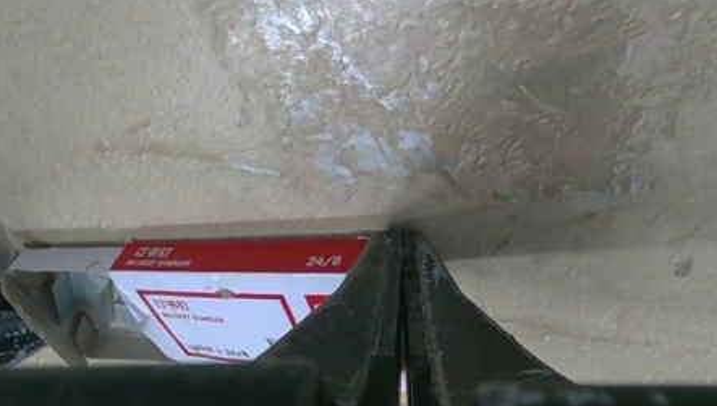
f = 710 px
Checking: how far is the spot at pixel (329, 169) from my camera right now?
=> 14.2 cm.
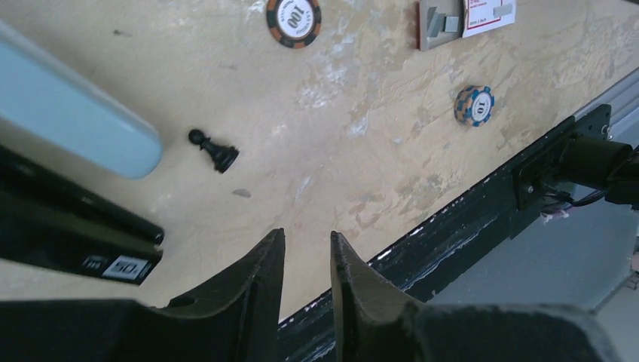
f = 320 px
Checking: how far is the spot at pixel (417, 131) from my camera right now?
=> 31.2 cm.
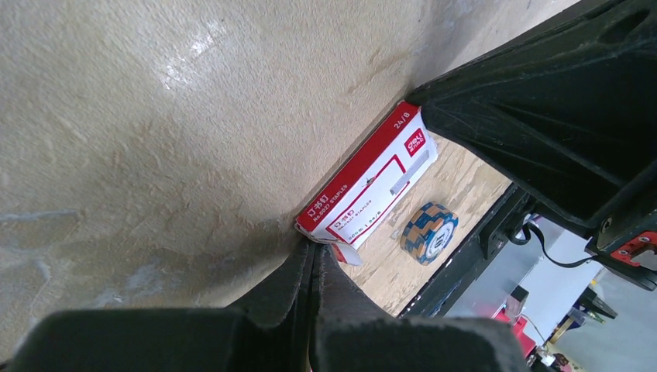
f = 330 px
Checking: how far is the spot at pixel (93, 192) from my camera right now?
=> 8.1 cm.
